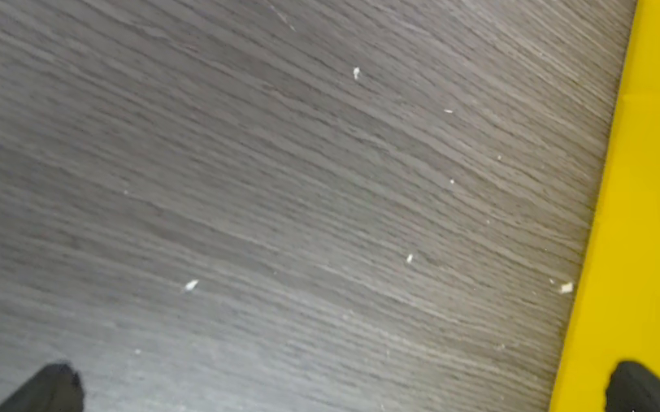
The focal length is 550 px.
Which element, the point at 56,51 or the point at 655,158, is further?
the point at 655,158

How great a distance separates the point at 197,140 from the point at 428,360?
10.1cm

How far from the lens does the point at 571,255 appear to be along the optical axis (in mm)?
215

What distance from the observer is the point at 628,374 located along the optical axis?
0.315ft

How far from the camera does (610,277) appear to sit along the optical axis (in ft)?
0.673

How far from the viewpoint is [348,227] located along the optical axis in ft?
0.556

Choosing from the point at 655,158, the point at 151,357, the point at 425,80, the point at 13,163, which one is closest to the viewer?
the point at 13,163

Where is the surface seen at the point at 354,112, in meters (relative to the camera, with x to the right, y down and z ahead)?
(0.008, -0.028, 0.166)

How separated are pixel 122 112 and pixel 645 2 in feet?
0.684

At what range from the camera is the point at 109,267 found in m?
0.140

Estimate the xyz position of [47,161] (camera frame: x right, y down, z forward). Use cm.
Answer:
(-6.7, -1.1, 13.0)

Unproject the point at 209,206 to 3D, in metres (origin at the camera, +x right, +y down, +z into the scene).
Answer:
(-0.033, -0.001, 0.149)

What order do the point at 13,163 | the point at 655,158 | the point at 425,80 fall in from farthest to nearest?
the point at 655,158, the point at 425,80, the point at 13,163

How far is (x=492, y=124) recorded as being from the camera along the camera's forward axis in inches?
7.52

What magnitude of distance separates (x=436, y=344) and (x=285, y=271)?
60 millimetres

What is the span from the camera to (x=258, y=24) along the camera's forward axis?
0.149m

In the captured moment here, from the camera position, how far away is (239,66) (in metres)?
0.148

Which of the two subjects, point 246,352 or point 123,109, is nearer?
point 123,109

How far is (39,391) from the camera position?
3.60 inches

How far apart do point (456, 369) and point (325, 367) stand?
49mm

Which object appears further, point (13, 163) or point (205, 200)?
point (205, 200)

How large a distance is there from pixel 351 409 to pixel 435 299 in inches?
1.61
